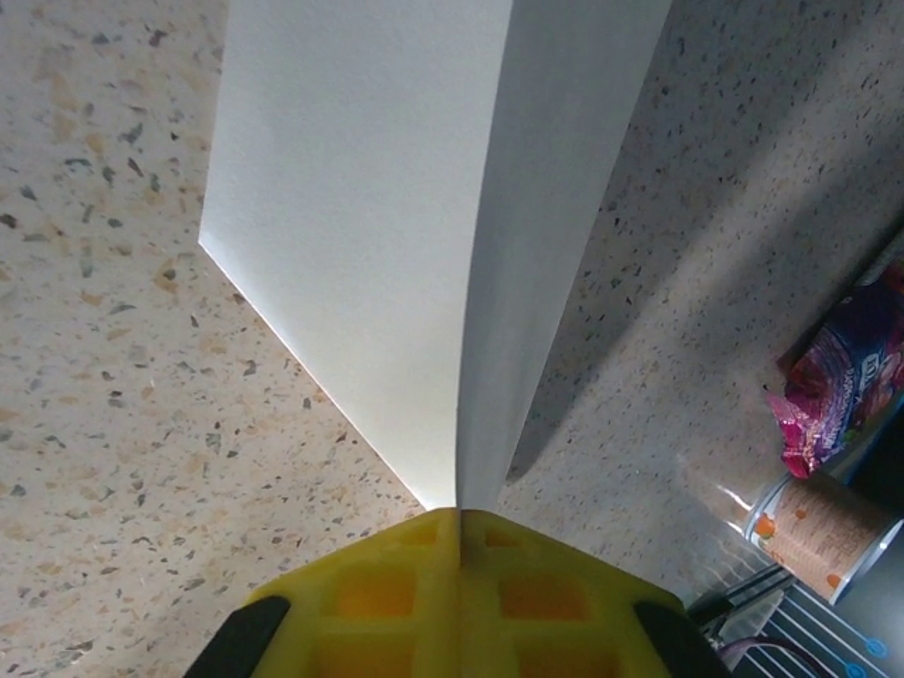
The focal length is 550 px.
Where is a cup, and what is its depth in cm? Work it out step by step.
Location: (819, 530)
Opposite edges: (787, 570), (848, 488)
Apparent size = sqrt((848 - 787)^2 + (570 - 488)^2) = 102 px
Actual size: about 7.0 cm
Depth = focal length * actual size / apparent size = 550 * 7.0 / 102 = 37.7 cm
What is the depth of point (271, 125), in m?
0.09
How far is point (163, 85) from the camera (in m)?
0.08
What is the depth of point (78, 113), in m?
0.08
